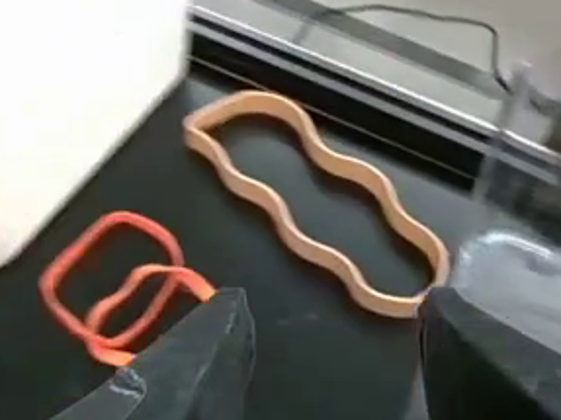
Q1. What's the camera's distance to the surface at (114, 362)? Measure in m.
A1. Along the camera's viewing axis, the surface at (114, 362) is 0.258 m out.

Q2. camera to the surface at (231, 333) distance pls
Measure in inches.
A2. The distance from the camera to the surface at (231, 333) is 3.4 in.

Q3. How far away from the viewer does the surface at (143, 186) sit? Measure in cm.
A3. The distance between the lens and the surface at (143, 186) is 31.5 cm.

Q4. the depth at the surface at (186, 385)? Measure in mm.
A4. The camera is separated from the surface at (186, 385) by 69 mm.

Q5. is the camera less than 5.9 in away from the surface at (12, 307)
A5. nope

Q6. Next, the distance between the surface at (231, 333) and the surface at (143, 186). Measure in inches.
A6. A straight line from the surface at (231, 333) to the surface at (143, 186) would be 9.4 in long.

